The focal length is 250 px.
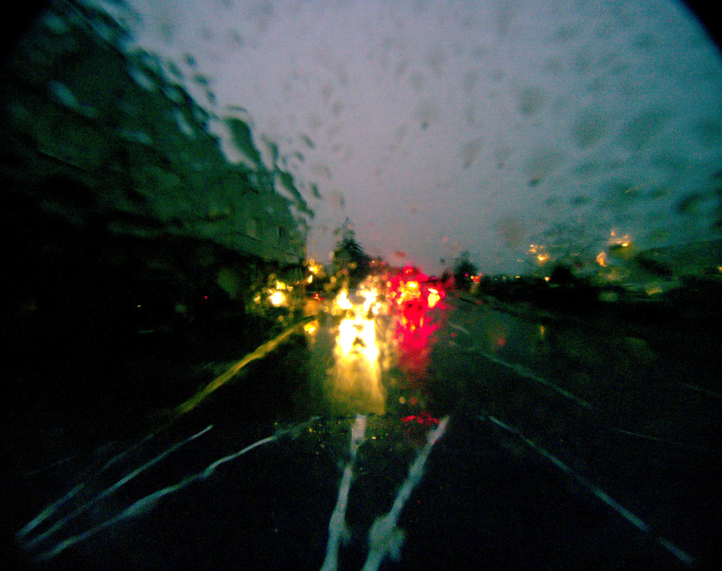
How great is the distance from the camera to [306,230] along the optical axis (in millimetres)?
25463

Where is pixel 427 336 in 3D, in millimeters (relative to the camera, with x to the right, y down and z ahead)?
(2133, 1586, 8343)

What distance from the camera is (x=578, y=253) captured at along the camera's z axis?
23057 mm

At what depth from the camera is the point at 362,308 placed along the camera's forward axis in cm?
1400

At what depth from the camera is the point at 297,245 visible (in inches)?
880

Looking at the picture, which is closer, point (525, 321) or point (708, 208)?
point (708, 208)

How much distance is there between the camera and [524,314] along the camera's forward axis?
13066 mm

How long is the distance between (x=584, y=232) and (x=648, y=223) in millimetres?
20366

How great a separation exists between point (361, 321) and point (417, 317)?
5581 mm

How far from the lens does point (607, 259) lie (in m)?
21.9

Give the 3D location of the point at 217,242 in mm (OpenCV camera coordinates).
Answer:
(-6515, -2039, 11433)

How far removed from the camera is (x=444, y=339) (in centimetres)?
801

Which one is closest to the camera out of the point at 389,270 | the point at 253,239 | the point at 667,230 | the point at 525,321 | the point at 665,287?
the point at 667,230

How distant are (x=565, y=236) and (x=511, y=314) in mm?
15900

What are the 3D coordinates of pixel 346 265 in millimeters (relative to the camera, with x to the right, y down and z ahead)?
(-2881, -4119, 45979)

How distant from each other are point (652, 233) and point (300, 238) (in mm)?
21542

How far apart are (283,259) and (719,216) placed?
1949 cm

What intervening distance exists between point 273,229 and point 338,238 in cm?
3161

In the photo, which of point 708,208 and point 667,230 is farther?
point 667,230

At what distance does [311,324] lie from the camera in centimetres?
1197

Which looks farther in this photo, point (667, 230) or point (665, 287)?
point (665, 287)

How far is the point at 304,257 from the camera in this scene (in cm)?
2526

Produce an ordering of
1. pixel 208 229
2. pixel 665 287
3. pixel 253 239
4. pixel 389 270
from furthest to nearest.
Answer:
pixel 389 270 → pixel 665 287 → pixel 253 239 → pixel 208 229
